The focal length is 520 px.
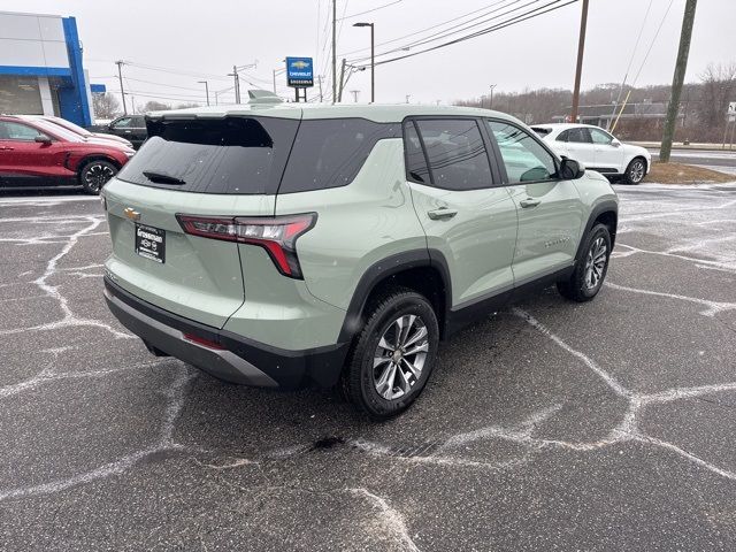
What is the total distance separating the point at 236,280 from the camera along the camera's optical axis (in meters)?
2.38

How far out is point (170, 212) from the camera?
2.47 metres

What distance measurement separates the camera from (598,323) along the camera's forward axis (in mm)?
4508

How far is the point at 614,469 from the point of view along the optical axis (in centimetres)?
262

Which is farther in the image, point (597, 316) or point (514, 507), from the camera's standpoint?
point (597, 316)

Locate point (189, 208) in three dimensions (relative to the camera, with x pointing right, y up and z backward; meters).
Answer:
(-0.83, 0.31, -2.40)

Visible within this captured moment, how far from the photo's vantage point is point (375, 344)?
8.95ft

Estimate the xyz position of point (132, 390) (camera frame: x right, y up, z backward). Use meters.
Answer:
(-1.51, -0.73, -3.32)

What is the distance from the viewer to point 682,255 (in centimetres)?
685

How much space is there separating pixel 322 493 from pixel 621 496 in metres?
1.41

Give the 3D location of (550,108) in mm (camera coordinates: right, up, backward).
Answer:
(25639, 23536, -72625)

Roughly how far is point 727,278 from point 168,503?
20.3 ft

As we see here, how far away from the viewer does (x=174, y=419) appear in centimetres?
302

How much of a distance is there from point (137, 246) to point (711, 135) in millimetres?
65871

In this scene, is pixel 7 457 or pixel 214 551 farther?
pixel 7 457

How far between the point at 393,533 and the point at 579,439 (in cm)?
125

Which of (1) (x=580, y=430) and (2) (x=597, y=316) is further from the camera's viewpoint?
(2) (x=597, y=316)

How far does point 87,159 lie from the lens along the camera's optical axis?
10.4 metres

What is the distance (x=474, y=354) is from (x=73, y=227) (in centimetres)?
681

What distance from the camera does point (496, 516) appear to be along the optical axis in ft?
7.56

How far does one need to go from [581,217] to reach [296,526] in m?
3.44

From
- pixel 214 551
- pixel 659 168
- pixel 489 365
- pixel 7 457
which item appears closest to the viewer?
pixel 214 551

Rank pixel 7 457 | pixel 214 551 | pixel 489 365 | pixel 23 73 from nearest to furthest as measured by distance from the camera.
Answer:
pixel 214 551 < pixel 7 457 < pixel 489 365 < pixel 23 73
